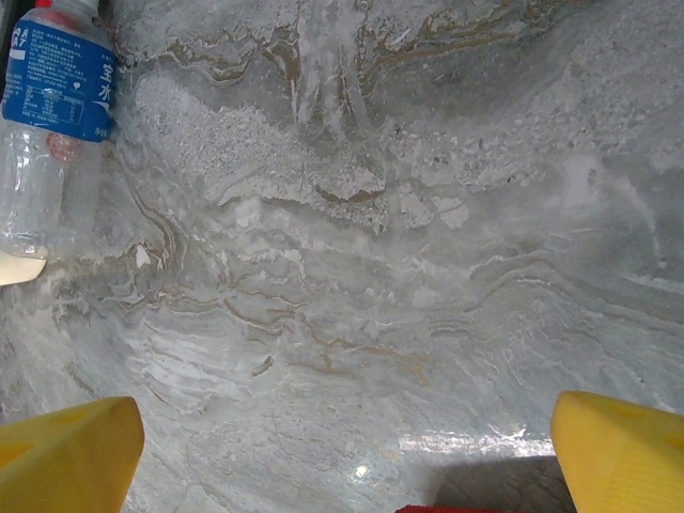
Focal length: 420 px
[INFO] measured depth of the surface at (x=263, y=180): 23.3cm.
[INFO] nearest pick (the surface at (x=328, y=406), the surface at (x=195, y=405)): The surface at (x=328, y=406).
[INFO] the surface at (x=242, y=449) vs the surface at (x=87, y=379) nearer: The surface at (x=242, y=449).
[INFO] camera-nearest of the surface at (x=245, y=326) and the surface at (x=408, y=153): The surface at (x=408, y=153).
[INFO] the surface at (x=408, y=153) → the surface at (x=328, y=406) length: 13.5cm.
